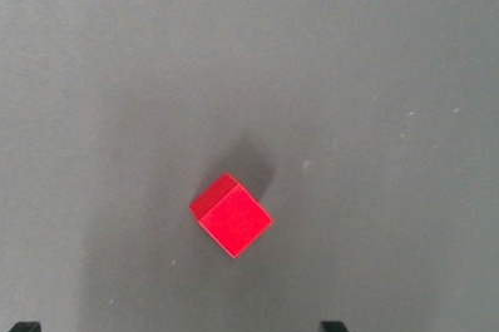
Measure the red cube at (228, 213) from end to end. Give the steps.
True size ≈ 4.6 cm
Opposite edges: (206, 189), (253, 240)
Size in pixels = sqrt((253 - 206)^2 + (240 - 189)^2) = 69 px
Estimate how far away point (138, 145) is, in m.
0.315
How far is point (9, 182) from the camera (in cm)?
30.4
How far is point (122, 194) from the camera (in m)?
0.319
